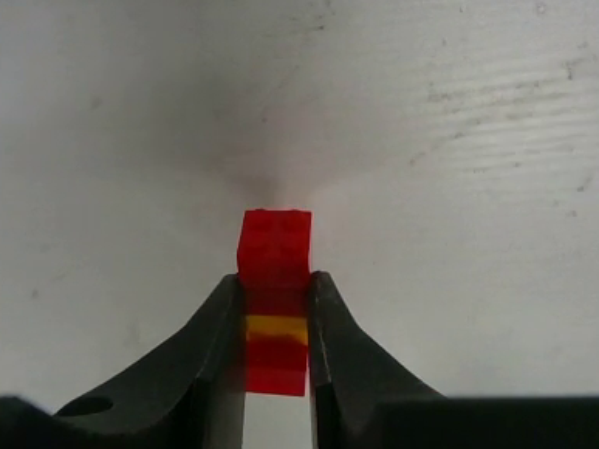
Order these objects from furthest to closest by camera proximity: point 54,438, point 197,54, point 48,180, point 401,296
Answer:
1. point 401,296
2. point 48,180
3. point 197,54
4. point 54,438

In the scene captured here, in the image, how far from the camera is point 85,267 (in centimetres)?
18.9

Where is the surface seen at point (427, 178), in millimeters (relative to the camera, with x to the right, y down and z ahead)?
(35, -13, 169)

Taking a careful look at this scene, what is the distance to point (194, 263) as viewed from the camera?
0.187 meters

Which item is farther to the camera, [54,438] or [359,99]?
[359,99]

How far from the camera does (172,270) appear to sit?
0.189 metres

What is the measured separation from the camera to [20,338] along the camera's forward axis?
206 millimetres

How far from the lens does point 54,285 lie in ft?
0.633

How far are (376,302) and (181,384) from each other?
12.0cm

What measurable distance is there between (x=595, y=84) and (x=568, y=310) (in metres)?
0.077

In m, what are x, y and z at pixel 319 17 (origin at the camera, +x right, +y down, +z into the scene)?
(0.005, -0.049, 0.145)

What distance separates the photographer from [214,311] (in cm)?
11.5

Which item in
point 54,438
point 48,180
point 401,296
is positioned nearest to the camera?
point 54,438

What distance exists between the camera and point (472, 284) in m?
0.189

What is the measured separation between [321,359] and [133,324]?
121 millimetres

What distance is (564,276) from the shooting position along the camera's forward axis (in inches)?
7.37

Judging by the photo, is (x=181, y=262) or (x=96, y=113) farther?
(x=181, y=262)

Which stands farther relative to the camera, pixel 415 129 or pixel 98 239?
pixel 98 239

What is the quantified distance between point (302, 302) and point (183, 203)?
0.177 feet

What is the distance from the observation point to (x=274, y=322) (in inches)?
5.63

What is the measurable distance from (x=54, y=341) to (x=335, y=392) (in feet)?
0.514

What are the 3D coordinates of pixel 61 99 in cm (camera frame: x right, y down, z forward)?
(-6.2, -3.2, 15.8)

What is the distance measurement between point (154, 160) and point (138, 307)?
0.055 metres
